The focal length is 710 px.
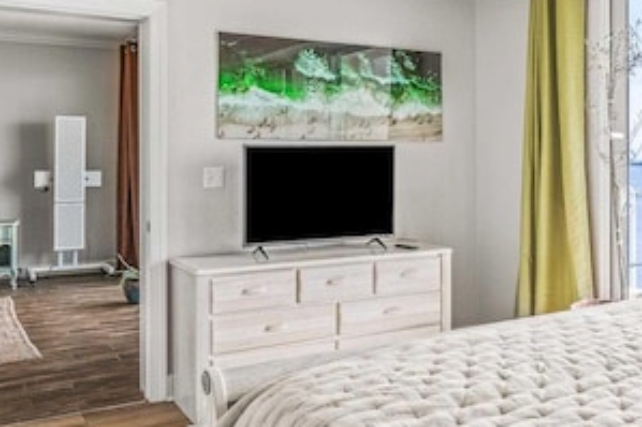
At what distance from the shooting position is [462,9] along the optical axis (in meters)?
4.82

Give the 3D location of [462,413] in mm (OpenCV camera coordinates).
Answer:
(262, 366, 1313)

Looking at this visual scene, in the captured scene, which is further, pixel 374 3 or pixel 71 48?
pixel 71 48

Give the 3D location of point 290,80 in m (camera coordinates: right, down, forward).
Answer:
(-0.17, -0.79, 4.22)

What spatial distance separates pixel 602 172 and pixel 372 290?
4.94 ft

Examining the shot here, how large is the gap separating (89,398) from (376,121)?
231 cm

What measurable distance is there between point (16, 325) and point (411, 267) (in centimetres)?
327

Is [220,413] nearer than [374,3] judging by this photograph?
Yes

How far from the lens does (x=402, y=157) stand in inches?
183

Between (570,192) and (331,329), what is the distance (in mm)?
1595

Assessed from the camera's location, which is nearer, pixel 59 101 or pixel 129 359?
pixel 129 359

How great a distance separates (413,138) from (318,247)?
102 cm

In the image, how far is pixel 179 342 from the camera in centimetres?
381

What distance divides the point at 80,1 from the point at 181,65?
23.5 inches

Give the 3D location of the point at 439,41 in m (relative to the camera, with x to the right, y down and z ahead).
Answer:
(0.80, -1.16, 4.73)

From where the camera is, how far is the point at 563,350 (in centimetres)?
168

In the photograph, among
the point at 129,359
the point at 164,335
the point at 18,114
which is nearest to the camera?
the point at 164,335

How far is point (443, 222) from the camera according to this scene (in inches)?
190

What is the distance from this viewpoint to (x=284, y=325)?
12.1 feet

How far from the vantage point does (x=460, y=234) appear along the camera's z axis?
488 centimetres

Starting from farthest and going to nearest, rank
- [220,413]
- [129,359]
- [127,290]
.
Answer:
1. [127,290]
2. [129,359]
3. [220,413]

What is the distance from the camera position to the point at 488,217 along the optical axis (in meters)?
4.83

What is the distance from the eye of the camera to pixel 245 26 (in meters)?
4.09
